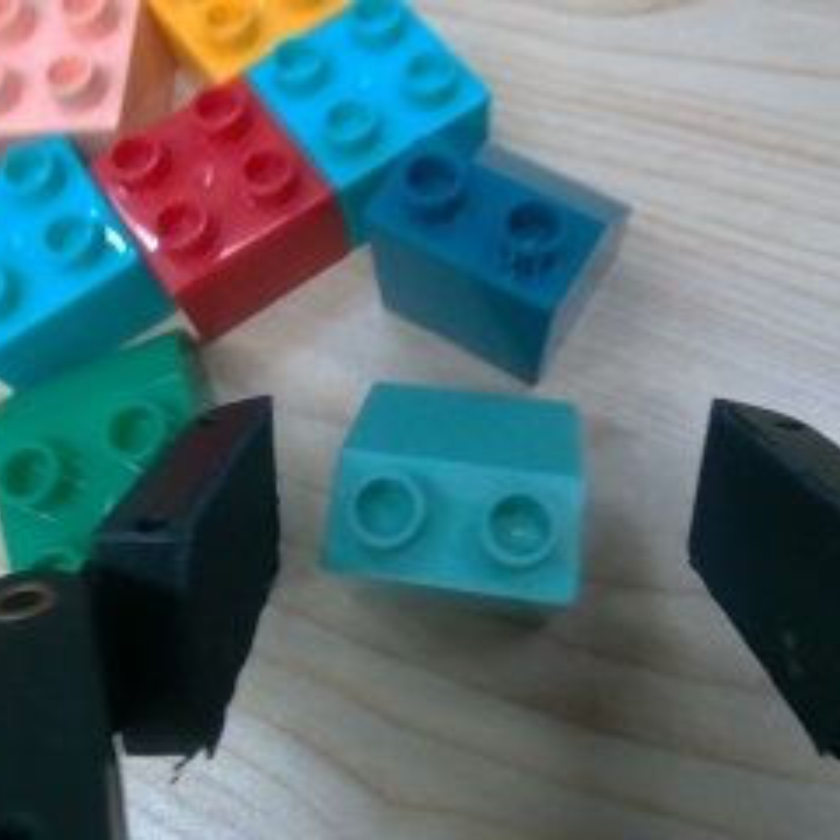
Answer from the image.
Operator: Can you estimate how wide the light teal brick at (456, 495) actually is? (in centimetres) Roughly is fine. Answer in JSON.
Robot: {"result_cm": 3}
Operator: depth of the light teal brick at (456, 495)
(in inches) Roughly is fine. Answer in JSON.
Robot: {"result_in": 4}
